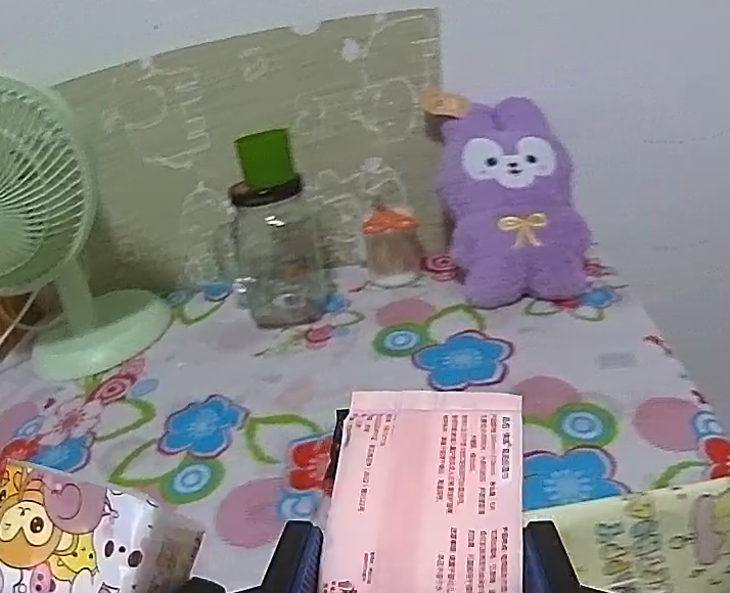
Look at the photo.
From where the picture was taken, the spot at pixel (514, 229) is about 58.3 cm away.
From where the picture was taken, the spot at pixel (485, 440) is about 12.6 cm away.
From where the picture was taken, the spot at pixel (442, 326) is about 58.3 cm away.
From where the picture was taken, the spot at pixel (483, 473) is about 12.0 cm away.
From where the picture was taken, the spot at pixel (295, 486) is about 41.5 cm away.
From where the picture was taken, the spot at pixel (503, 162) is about 60.3 cm away.
